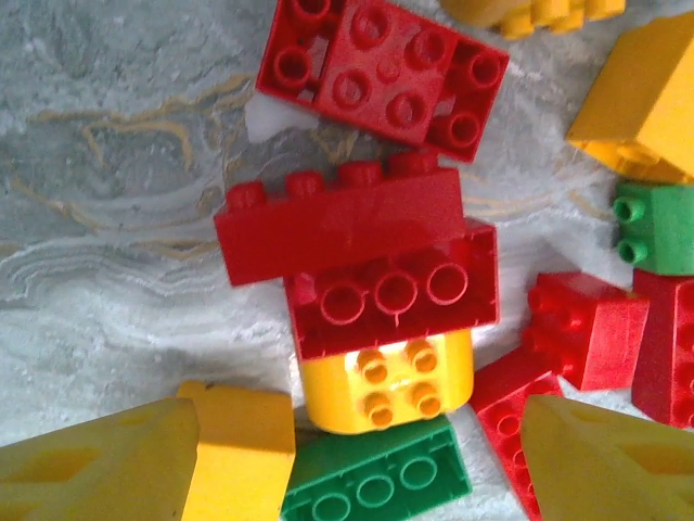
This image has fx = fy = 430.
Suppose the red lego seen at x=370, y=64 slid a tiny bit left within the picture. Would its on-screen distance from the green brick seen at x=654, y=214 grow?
Yes.

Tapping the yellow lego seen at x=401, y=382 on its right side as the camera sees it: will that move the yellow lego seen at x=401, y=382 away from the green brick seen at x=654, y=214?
Yes.

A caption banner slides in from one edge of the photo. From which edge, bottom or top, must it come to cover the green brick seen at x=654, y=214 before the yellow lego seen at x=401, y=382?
Top.

